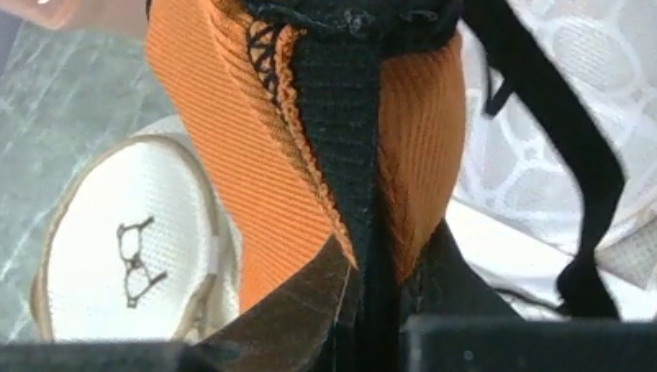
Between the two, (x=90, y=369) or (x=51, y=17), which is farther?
(x=51, y=17)

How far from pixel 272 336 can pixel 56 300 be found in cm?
46.4

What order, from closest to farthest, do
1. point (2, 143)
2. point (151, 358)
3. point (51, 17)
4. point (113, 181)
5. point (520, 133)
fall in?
point (151, 358), point (520, 133), point (51, 17), point (113, 181), point (2, 143)

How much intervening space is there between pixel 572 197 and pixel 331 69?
0.244 m

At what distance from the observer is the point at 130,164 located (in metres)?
0.494

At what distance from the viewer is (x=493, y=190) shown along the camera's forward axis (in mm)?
340

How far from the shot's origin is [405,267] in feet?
0.336

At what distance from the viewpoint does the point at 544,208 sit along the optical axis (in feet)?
1.049

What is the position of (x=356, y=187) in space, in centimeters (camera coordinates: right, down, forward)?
(0.4, 0.0, 10.0)

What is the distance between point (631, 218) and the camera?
11.02 inches

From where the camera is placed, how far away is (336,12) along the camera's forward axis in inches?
3.75

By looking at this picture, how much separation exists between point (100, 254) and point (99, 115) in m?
0.144

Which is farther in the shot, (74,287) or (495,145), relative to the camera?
(74,287)

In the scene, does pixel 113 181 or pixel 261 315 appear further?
pixel 113 181

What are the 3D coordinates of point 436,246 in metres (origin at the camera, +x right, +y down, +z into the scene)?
(0.017, 0.009, 0.111)

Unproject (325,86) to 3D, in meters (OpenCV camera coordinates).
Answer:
(0.000, -0.014, 0.097)

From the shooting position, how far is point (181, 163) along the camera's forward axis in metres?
0.464

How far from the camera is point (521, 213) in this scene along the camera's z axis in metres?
0.326

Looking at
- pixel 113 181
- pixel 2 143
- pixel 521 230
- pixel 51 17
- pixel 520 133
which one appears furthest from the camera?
pixel 2 143

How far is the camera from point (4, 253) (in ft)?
2.159

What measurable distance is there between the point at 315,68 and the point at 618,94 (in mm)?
249

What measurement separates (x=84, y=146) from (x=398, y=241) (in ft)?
1.767

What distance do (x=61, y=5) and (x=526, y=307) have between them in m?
0.307
